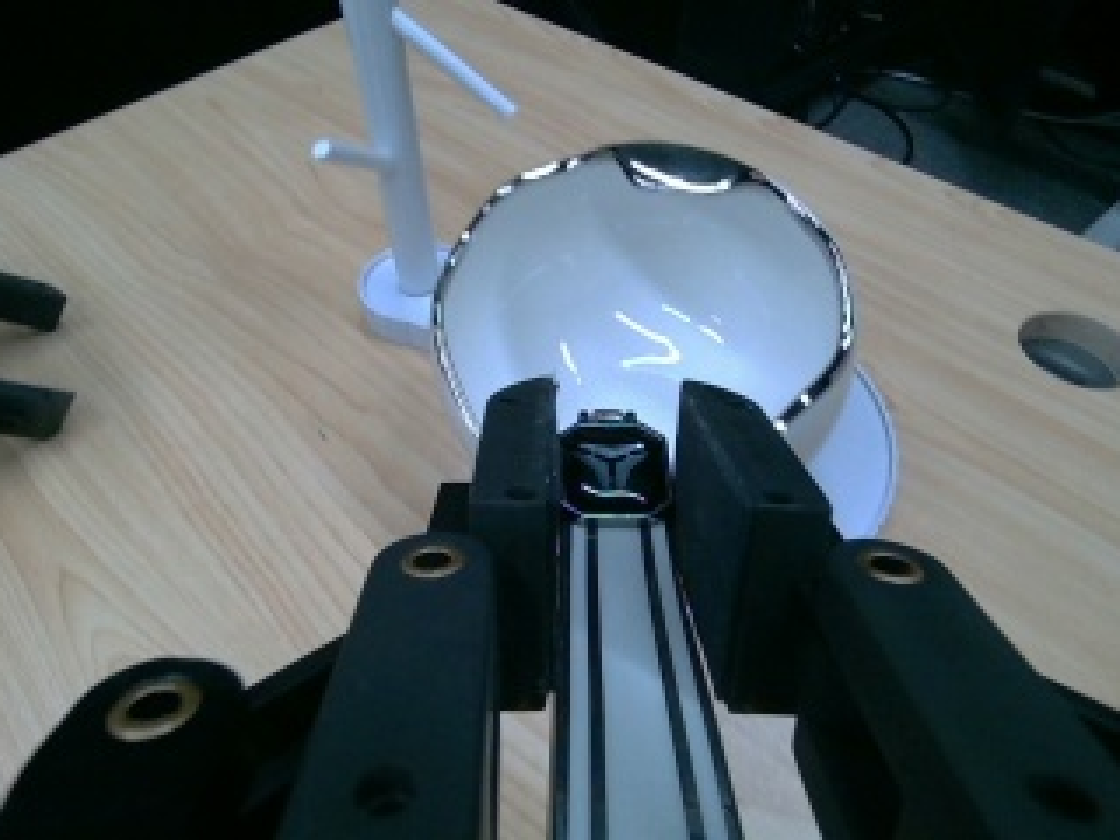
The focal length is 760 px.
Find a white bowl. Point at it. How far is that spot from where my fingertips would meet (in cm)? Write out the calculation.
Where the fingertips would meet: pixel (615, 464), depth: about 11.2 cm
White bowl: pixel (638, 299), depth: about 29.9 cm
Forward = object depth - fingertip depth = 29.9 - 11.2 = 18.7 cm
Right of the fingertips: about 2.4 cm
Down from the fingertips: about -5.4 cm
Distance = sqrt(forward^2 + right^2 + down^2) = sqrt(18.7^2 + 2.4^2 + (-5.4)^2) = 19.6 cm
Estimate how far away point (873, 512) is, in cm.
27.5
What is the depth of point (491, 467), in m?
0.08
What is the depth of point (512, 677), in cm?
8.1
